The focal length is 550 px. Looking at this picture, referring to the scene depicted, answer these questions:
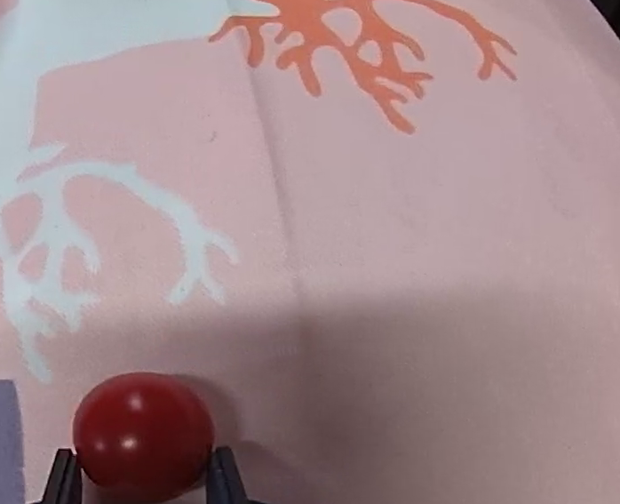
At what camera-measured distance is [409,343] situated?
14.3cm

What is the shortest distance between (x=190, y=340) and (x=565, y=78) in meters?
0.17

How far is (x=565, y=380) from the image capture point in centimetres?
14.4

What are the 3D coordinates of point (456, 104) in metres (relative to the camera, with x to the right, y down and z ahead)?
(0.052, -0.050, 0.179)

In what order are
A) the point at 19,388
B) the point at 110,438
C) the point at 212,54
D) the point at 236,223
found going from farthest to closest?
the point at 212,54, the point at 236,223, the point at 19,388, the point at 110,438

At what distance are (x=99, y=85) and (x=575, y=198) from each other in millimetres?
164

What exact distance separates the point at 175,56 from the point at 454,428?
0.15 metres

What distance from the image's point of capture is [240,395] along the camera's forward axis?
0.13 m

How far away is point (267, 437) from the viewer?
129 millimetres

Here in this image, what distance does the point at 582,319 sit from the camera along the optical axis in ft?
0.50

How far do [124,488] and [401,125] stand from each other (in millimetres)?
133

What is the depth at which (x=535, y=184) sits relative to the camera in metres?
0.17

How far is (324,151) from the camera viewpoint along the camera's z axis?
0.543ft

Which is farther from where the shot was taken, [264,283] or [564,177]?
[564,177]

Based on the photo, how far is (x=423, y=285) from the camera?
15.1 cm

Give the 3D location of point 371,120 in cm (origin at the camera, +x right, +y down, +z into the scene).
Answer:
(2.1, -4.2, 17.3)

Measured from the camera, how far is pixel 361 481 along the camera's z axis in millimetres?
126

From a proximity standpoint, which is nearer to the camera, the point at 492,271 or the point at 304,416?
the point at 304,416

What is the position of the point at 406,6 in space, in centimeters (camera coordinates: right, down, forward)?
(4.3, -9.5, 19.7)

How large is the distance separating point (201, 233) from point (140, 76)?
65mm

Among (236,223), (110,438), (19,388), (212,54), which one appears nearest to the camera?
(110,438)

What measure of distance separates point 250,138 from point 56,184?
0.200ft

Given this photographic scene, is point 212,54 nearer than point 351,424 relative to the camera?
No
